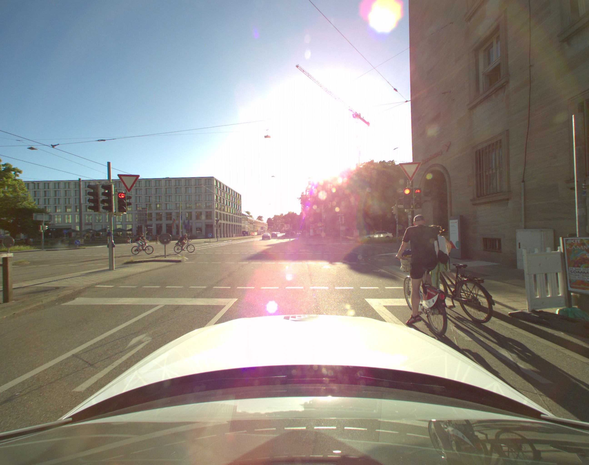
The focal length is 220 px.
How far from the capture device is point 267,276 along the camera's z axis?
781 centimetres

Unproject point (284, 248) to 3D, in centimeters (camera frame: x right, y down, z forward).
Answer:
(-134, 160, 2119)

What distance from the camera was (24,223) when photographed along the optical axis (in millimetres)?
37057

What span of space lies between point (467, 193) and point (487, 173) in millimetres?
1230

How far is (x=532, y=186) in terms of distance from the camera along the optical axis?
7057 mm

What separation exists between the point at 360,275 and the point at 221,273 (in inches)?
204

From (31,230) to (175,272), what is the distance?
4961 centimetres

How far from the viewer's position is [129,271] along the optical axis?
8828 mm

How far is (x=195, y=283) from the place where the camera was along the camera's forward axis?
265 inches

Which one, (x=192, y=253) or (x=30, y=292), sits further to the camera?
(x=192, y=253)

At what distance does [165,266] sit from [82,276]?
276 centimetres

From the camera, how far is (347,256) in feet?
46.3

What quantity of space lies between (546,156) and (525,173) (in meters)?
0.70

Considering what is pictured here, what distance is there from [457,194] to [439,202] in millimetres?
3474

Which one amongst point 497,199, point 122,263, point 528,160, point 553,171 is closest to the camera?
point 553,171

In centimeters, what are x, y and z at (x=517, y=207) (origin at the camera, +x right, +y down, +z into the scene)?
(751, -82, 757)

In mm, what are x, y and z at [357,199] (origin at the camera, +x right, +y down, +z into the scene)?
(11335, -6047, 42423)

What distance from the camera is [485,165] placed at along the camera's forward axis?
8.82m

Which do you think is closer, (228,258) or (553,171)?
(553,171)

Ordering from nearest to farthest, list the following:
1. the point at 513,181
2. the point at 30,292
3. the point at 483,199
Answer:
the point at 30,292 < the point at 513,181 < the point at 483,199

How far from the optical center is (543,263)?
370cm

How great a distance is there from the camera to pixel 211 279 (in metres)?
7.34

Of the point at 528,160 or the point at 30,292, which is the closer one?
the point at 30,292
